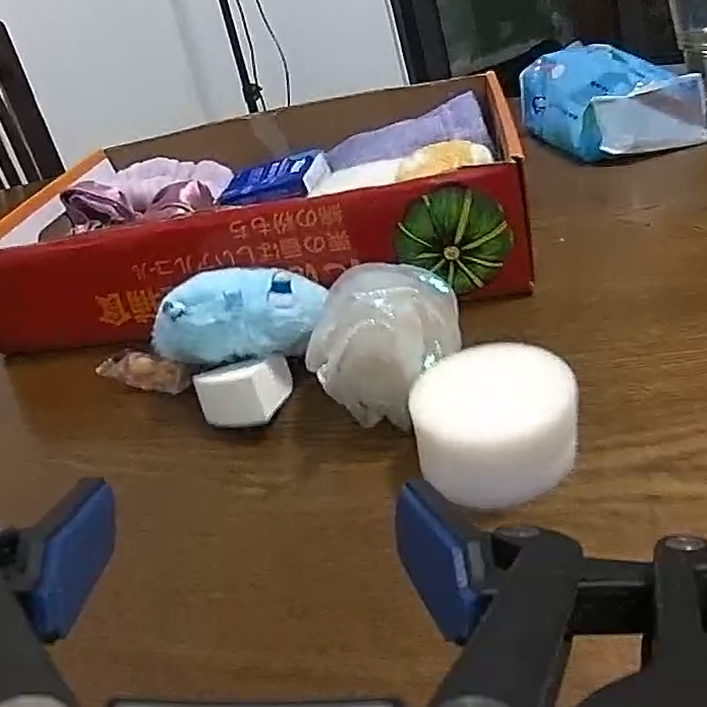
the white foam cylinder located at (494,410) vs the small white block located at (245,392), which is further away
The small white block
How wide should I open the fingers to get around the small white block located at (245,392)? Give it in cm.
2.7 cm
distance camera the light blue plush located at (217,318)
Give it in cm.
31.7 cm
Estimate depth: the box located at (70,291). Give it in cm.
41.6 cm
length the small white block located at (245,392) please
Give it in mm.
40 mm
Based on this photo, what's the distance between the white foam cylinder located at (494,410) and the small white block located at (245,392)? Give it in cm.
11.0 cm
